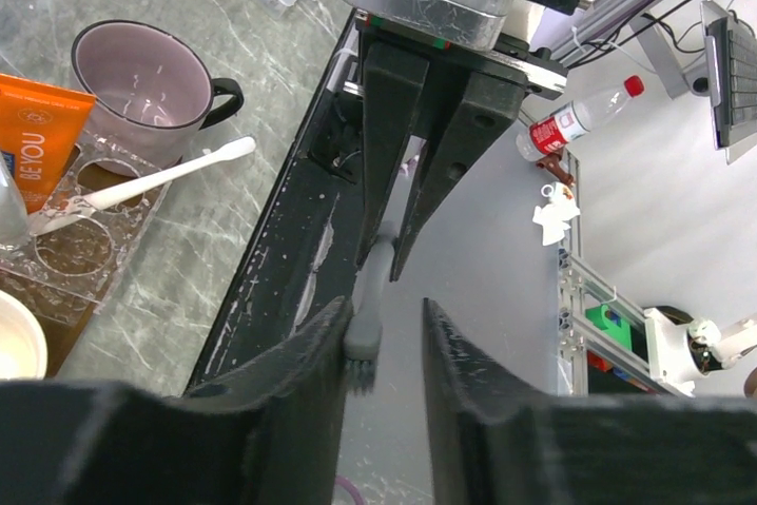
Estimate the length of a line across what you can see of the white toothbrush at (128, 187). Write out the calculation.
Actual size ~ 13.6 cm
Edges: (28, 227), (253, 139)
Size in pixels = sqrt((253 - 28)**2 + (227 - 139)**2) = 242 px
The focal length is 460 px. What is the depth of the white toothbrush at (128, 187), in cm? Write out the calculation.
Depth = focal length * actual size / size in pixels = 460 * 13.6 / 242 = 25.9 cm
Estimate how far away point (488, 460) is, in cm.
4.8
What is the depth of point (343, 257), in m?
0.52
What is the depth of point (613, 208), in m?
1.45
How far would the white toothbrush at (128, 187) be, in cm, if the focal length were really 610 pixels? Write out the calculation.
Depth = focal length * actual size / size in pixels = 610 * 13.6 / 242 = 34.3 cm
